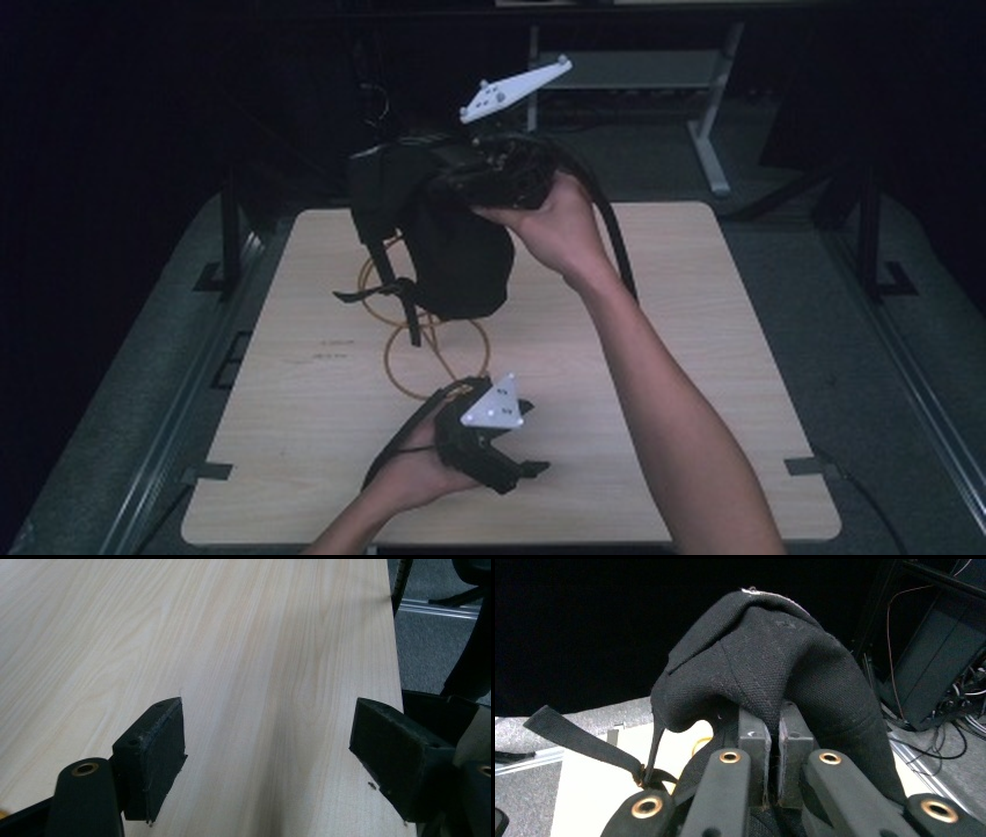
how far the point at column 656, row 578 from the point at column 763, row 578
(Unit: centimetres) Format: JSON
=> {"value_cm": 43.0}
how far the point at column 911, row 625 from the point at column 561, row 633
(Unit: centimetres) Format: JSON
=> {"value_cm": 150.7}
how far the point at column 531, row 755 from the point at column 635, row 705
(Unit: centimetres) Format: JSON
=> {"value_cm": 52.5}
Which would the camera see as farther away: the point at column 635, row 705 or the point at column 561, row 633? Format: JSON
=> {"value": "point at column 635, row 705"}
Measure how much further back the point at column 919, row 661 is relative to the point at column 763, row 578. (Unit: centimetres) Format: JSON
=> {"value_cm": 18.2}
